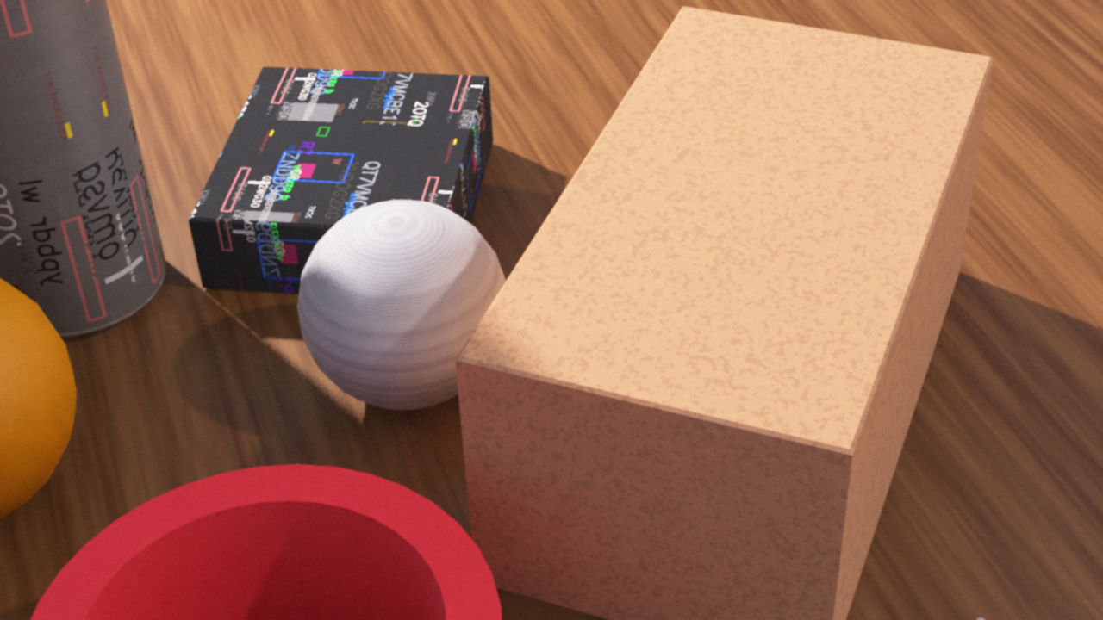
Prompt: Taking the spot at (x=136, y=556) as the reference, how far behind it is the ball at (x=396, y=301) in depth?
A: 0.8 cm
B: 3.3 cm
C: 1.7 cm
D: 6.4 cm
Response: D

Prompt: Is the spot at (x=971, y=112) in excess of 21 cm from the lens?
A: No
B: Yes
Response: B

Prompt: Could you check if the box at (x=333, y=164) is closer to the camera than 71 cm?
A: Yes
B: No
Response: A

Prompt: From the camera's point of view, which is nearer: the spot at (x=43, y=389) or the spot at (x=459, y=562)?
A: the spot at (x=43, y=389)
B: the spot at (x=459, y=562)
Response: B

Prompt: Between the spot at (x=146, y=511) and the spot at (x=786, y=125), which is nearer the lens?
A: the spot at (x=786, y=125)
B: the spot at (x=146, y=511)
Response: B

